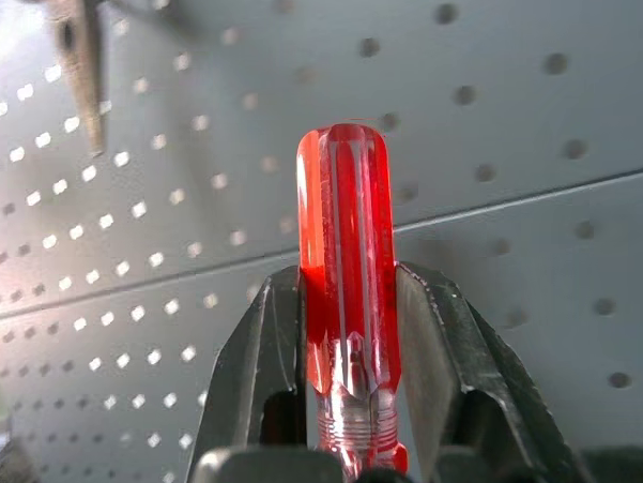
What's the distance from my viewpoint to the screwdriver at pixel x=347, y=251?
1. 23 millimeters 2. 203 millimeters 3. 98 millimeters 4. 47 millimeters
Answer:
3
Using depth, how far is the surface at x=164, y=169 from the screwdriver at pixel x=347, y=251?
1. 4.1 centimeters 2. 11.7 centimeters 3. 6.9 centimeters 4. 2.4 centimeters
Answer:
2
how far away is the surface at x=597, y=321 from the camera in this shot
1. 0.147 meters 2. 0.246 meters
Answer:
1
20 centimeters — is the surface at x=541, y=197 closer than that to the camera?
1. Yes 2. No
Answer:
1
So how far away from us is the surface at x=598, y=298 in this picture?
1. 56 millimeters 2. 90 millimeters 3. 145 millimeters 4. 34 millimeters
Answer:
3
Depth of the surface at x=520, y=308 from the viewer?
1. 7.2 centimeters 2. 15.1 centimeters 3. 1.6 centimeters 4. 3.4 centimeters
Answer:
2
